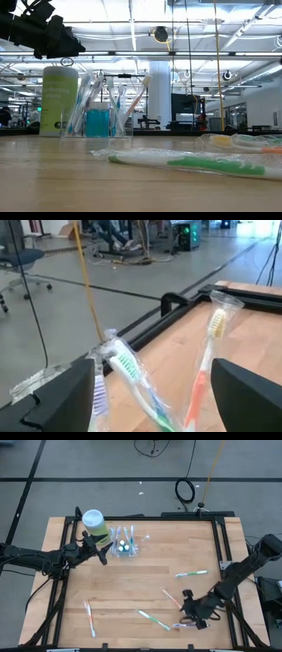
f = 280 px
- Which direction and how far sideways to align the fingertips with the brush heads at (124, 365)?
- Left by 0.011 m
- if the hand moves 0.07 m straight ahead, does it still fall short of the brush heads at (124, 365)
- Yes
